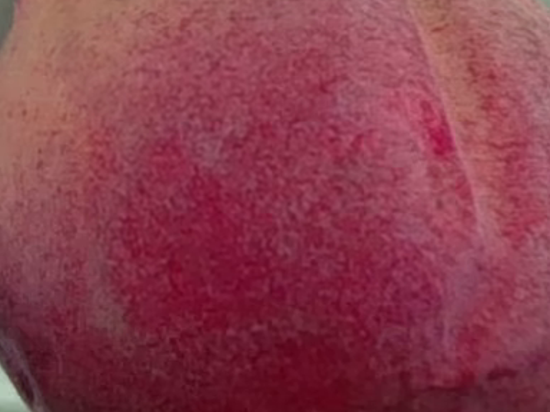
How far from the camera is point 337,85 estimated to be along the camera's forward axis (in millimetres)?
67

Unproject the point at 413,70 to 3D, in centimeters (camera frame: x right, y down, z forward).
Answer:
(1.0, -1.0, 7.1)

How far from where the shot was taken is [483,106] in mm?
76

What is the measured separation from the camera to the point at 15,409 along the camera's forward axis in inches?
6.76

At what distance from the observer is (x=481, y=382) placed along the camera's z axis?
0.069 m

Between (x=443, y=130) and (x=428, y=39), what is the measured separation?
1.2 cm

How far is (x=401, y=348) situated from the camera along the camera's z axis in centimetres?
6.6

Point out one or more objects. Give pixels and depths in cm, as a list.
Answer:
- pink-red peach [295,216]: 6.5 cm

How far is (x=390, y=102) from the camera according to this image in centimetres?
6.8

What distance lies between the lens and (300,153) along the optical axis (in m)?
0.066

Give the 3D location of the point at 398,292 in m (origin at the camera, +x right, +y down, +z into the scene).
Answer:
(0.008, 0.006, 0.066)

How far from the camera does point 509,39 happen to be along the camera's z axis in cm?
8.1

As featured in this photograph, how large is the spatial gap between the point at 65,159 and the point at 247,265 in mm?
17
